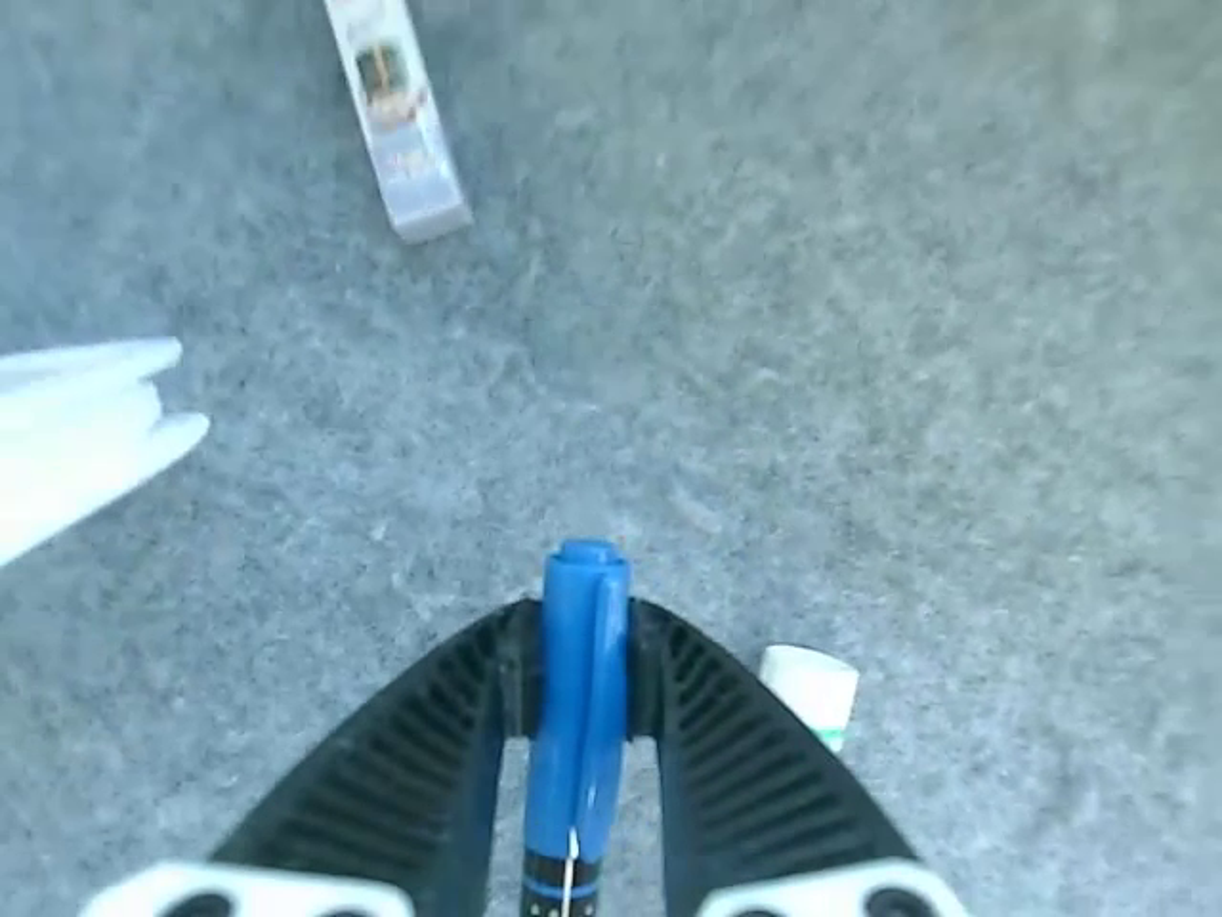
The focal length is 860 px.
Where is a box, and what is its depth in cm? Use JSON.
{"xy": [396, 121], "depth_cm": 18.1}
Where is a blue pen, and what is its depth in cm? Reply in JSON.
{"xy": [583, 707], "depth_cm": 12.2}
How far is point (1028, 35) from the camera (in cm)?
19.0
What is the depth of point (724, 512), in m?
0.19
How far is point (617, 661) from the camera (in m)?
0.12
